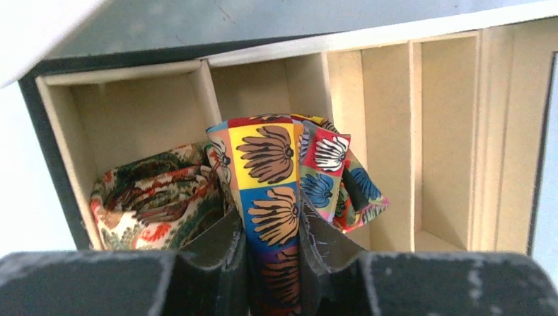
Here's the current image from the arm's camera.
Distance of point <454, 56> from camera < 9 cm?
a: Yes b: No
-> b
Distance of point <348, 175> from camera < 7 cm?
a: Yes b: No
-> b
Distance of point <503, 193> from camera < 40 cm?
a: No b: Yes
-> b
